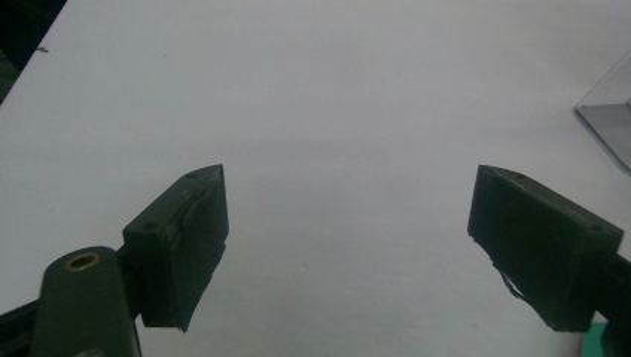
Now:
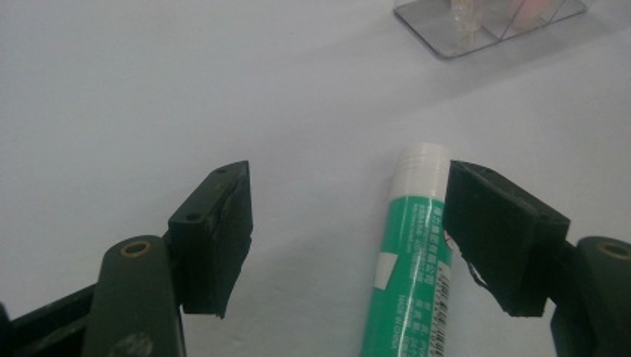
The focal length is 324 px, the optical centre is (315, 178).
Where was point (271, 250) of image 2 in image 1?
[449, 327]
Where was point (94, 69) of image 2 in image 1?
[287, 92]
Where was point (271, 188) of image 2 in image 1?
[450, 259]
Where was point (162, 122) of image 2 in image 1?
[347, 161]
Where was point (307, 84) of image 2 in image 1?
[485, 161]
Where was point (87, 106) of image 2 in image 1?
[279, 125]
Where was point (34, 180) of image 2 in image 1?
[232, 183]
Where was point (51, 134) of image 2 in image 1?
[248, 143]
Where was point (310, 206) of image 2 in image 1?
[489, 291]
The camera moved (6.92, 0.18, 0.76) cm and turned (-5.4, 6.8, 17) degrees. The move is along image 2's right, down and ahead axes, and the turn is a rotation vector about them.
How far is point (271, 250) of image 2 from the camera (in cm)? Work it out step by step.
Match in image 1: (449, 327)
Lens distortion: small
Corrected for the turn = (449, 327) rotated by (5.4, -6.8, -17) degrees = (433, 250)
Parallax in x = 433 - 271 = 162 px
Pixels from centre = 433 - 315 = 118 px
Depth = (focal length × move right - pixels from centre × move ahead) / parallax = (324 × 6.92 - 118 × 0.76) / 162 = (2242.08 - 89.68) / 162 = 2152.4 / 162 = 13.3 cm
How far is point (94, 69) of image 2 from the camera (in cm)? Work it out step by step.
Match in image 1: (287, 92)
Lens distortion: small
Corrected for the turn = (287, 92) rotated by (5.4, -6.8, -17) degrees = (217, 75)
Parallax in x = 217 - 94 = 123 px
Pixels from centre = 217 - 315 = -98 px
Depth = (focal length × move right - pixels from centre × move ahead) / parallax = (324 × 6.92 - (-98) × 0.76) / 123 = (2242.08 - (-74.48)) / 123 = 2316.56 / 123 = 18.8 cm
